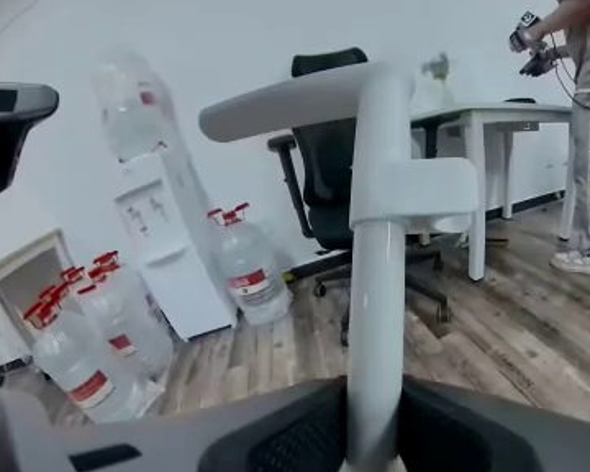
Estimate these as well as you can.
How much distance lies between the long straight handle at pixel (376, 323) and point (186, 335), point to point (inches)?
52.2 in
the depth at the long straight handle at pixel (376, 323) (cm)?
8.8 cm
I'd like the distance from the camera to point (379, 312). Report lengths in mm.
89 mm
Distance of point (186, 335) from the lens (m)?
1.196 m
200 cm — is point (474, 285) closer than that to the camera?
yep
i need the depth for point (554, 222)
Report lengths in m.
1.065 m
